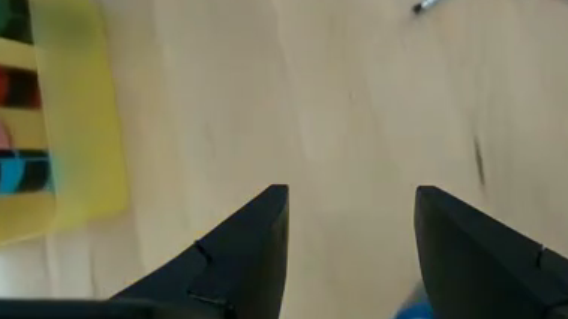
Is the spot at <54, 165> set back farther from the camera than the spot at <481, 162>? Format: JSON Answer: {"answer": true}
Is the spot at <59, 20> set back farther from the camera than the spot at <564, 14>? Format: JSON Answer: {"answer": true}
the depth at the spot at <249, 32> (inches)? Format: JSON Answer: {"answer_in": 12.5}
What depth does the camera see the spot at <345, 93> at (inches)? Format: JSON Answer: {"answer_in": 11.4}
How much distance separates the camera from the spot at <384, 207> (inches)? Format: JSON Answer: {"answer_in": 11.0}
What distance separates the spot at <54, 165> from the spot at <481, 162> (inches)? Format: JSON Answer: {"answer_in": 9.7}
